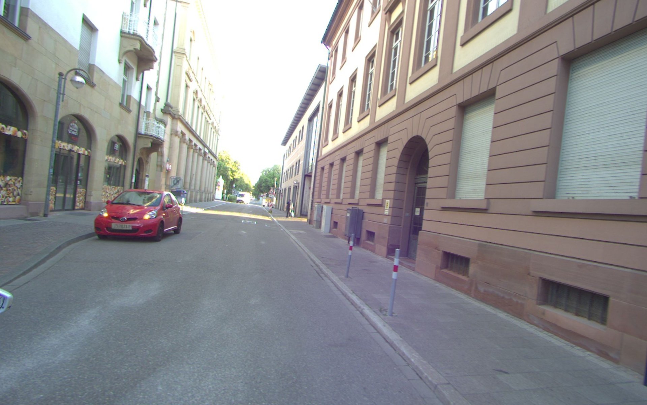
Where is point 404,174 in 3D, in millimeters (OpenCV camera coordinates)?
(2606, -1167, 10920)

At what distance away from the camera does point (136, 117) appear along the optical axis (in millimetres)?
18656

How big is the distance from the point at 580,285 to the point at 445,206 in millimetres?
3524

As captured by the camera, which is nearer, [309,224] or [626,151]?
[626,151]

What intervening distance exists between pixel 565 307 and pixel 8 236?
35.6ft

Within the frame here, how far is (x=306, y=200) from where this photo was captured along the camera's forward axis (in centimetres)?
3343

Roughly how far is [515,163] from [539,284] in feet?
6.68

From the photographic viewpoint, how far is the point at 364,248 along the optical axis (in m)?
12.9

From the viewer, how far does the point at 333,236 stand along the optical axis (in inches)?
683

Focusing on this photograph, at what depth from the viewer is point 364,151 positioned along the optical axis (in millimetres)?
14337

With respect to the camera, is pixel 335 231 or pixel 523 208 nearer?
pixel 523 208

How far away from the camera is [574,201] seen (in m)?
4.70

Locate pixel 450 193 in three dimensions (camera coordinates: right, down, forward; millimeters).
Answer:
(2967, -422, 7877)

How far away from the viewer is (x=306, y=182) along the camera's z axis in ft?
110

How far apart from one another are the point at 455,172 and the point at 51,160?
12.5 meters

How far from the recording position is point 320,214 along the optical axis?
21539 mm

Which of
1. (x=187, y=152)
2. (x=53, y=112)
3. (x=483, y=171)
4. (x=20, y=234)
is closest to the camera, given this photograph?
(x=483, y=171)

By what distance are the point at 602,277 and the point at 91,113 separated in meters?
16.8

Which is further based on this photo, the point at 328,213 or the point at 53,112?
the point at 328,213

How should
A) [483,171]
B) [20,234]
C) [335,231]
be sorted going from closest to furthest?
[483,171] < [20,234] < [335,231]

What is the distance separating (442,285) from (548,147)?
138 inches

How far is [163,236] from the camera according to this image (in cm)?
1074

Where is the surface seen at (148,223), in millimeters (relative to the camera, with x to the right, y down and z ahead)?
(-4796, 317, 9037)
